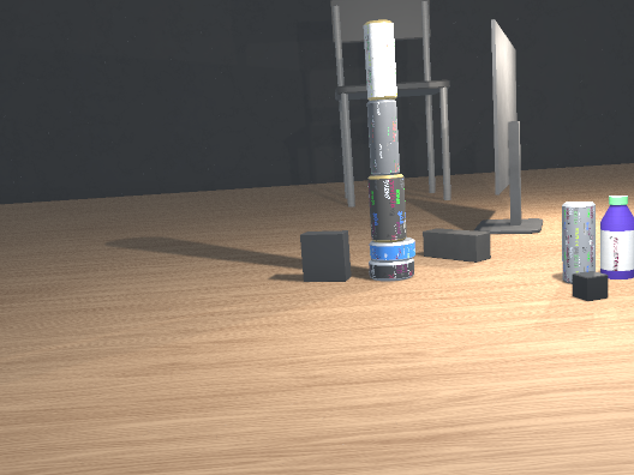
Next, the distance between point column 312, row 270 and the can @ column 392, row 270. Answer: 0.15 m
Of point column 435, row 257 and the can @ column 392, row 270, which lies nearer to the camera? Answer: The can @ column 392, row 270
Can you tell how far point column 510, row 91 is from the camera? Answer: 1.80 m
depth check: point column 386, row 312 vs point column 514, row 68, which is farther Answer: Point column 514, row 68
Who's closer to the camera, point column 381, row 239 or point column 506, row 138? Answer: Point column 381, row 239
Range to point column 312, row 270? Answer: 1.25 m
